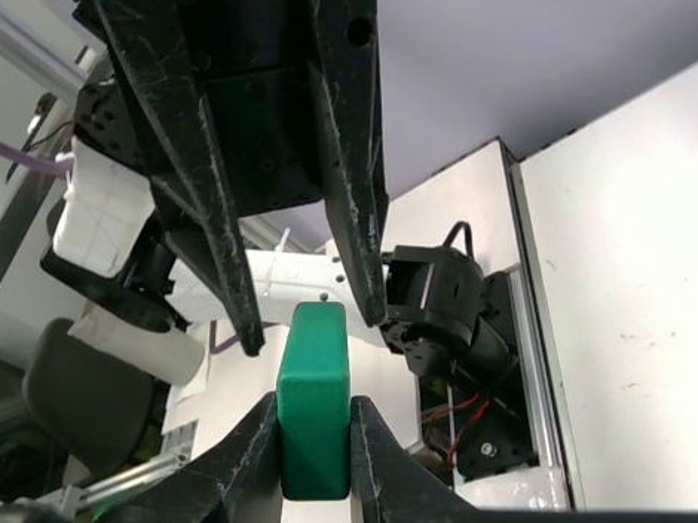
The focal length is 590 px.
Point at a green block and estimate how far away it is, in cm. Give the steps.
Position in the image: (314, 401)
Opposite edges: (276, 401), (349, 401)
Apparent size = 349 − 276 = 73 px
True size ≈ 1.5 cm
Distance from the camera = focal length × true size / apparent size = 590 × 1.5 / 73 = 12.1 cm
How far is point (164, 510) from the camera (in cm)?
7.6
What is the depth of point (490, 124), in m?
0.668
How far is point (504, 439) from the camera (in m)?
0.484
